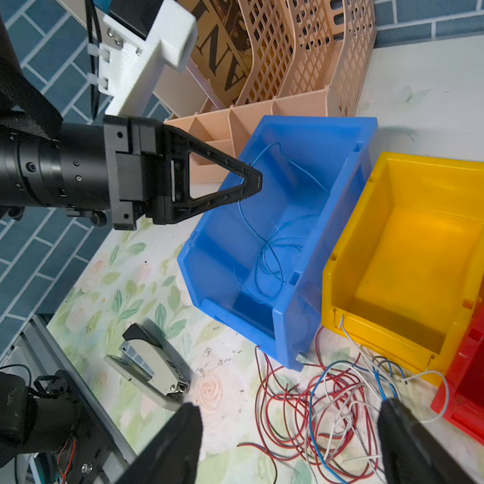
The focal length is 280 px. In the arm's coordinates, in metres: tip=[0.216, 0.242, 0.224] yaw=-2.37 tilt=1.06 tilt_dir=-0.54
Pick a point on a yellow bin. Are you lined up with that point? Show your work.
Yellow bin: at (446, 163)
Going straight down, the gripper lands at: (376, 425)
Gap right in the picture ≈ 0.106 m
Gap up in the picture ≈ 0.198 m
Picture right, in the arm's axes = (cos(yaw), sin(yaw)) = (cos(-2.37), sin(-2.37)) = (-0.717, -0.697)
Picture up, in the arm's axes = (-sin(yaw), cos(yaw)) = (0.697, -0.717)
Move = gap right · picture right + gap up · picture up = 0.106 · (-0.717, -0.697) + 0.198 · (0.697, -0.717) = (0.062, -0.216) m
New position = tip + move = (0.216, 0.242) + (0.062, -0.216) = (0.278, 0.026) m
Length of the move = √(0.062² + (-0.216)²) = 0.225 m
Lined up (within 0.02 m)? 0.225 ≥ 0.02, so no
